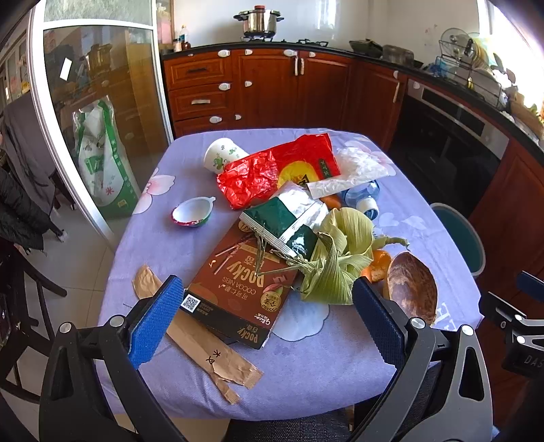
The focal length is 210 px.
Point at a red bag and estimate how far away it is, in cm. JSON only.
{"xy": [248, 181], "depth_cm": 32.6}
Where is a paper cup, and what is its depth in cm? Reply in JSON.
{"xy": [221, 152], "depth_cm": 34.7}
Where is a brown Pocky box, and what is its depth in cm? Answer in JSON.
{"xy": [237, 303], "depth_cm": 19.9}
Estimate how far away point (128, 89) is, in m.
0.682
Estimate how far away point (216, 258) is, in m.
0.236
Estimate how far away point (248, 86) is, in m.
1.105
